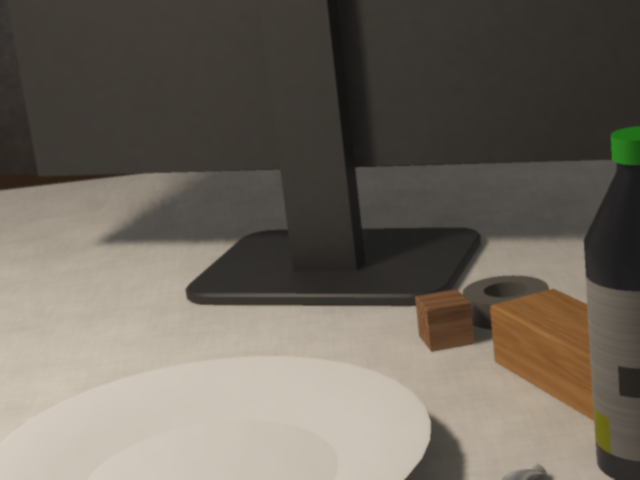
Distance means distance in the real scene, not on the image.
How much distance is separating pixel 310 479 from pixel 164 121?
0.454 m

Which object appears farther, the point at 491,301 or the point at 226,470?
the point at 491,301

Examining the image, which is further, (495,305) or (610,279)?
(495,305)

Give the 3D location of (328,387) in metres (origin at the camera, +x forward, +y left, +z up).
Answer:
(0.870, -0.005, -0.094)

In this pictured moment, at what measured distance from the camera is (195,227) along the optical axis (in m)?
1.317

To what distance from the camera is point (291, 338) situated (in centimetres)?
100.6

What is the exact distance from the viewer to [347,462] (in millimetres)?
790

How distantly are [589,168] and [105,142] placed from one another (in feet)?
1.605

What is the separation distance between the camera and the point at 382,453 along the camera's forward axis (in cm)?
77.9

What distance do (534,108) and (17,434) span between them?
1.514ft

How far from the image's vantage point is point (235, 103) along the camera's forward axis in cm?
112.1

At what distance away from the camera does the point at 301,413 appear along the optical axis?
85.9 centimetres

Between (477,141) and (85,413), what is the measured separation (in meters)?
0.385

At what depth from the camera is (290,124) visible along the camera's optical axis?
3.551 feet

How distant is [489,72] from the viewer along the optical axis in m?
1.047

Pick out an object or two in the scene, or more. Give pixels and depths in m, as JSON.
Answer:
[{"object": "monitor", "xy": [325, 114], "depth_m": 1.071}]

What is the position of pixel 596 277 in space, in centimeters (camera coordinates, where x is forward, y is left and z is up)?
(71.8, -14.5, -2.0)

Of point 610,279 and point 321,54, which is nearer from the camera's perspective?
point 610,279
